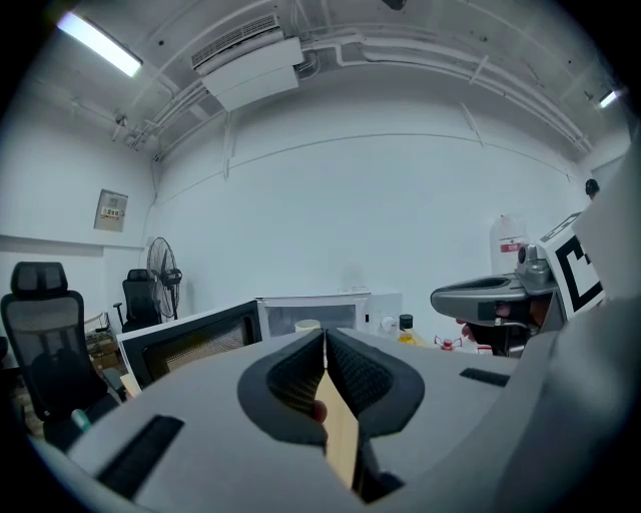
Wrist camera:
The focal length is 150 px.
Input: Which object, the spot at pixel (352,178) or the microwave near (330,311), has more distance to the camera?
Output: The spot at pixel (352,178)
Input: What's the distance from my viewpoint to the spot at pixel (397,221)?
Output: 101.6 cm
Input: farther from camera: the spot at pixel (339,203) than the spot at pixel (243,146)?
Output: No
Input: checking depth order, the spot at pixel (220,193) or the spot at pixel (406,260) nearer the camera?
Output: The spot at pixel (406,260)
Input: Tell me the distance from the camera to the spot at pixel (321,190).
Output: 112.5 cm
